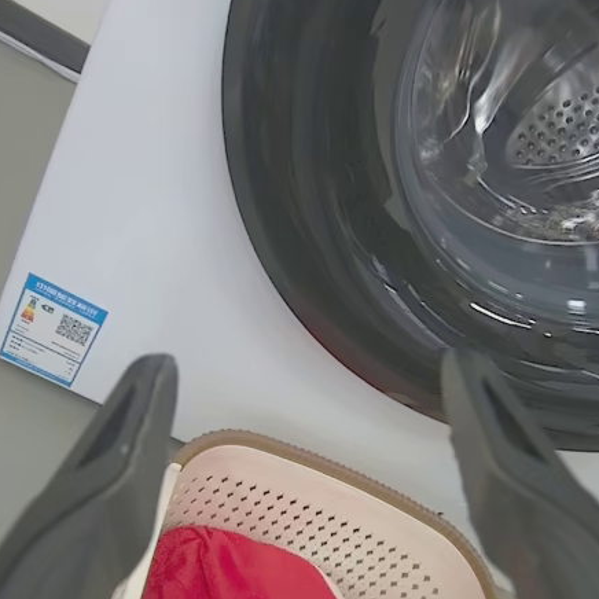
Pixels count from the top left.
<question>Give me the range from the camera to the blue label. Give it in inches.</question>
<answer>Close to 22.1 inches.</answer>
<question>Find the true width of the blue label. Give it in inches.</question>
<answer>roughly 2.8 inches</answer>
